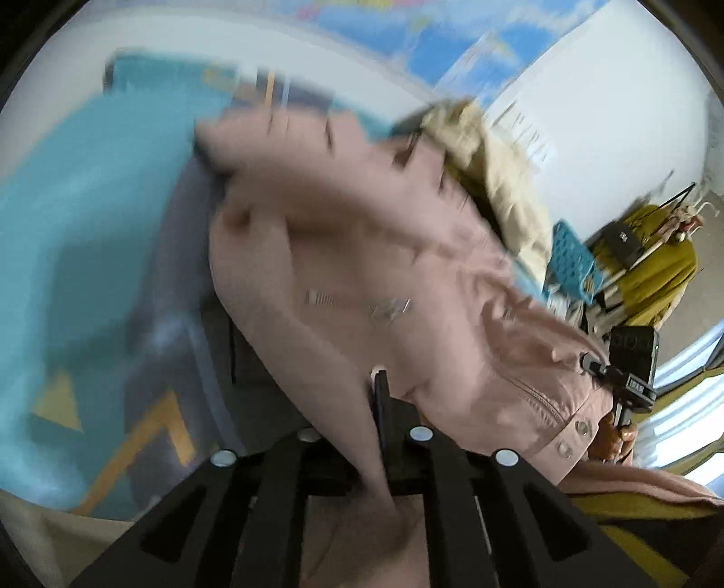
If I'm looking through this camera, how far away is the blue perforated basket located at column 573, row 263, in cm?
About 78.4 centimetres.

If I'm looking through this camera, how far away is the cream garment located at column 493, row 168, in cm?
About 42.7 centimetres.

If I'm looking through this camera, how far away is the dusty-pink jacket located at column 362, row 253, in cm?
About 22.1 centimetres.

If I'm looking through this camera, how far away is point column 325, row 430, in cm?
About 8.4 centimetres.

If I'm looking through this camera, how far away is point column 142, row 263, in cm?
About 12.0 centimetres.

If I'm looking through this camera, how far away is point column 221, row 311, in cm?
About 14.7 centimetres.

does point column 369, row 306 exceed 50 centimetres in distance from the camera
(Y/N)
N.

